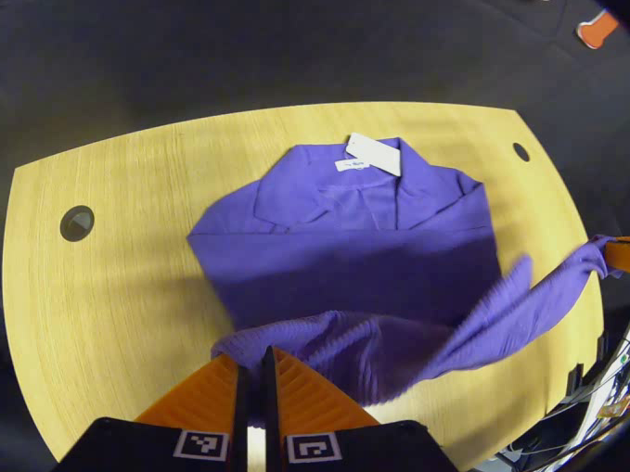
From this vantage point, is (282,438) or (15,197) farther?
(15,197)

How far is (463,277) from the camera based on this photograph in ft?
1.314

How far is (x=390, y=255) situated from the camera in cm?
39.0

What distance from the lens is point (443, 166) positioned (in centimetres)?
48.2

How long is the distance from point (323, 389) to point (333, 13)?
394 millimetres

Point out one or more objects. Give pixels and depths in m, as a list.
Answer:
- purple knitted garment (353,237): 0.385 m
- white tag (373,154): 0.436 m
- wooden table (93,312): 0.296 m

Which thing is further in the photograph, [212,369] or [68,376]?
[68,376]

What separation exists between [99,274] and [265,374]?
1.092ft

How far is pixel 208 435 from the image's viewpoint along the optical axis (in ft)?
0.192

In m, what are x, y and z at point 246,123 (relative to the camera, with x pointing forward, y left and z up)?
(0.436, 0.104, 0.206)

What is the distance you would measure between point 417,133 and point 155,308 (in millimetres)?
537

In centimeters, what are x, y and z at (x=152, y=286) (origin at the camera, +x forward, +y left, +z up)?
(32.8, 20.2, -7.4)

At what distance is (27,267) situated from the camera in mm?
285

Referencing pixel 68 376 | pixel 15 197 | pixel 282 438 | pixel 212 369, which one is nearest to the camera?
pixel 282 438

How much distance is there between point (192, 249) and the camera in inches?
13.98

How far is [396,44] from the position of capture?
0.335 m

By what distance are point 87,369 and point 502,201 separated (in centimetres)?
75.0

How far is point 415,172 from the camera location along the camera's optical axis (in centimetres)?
43.7
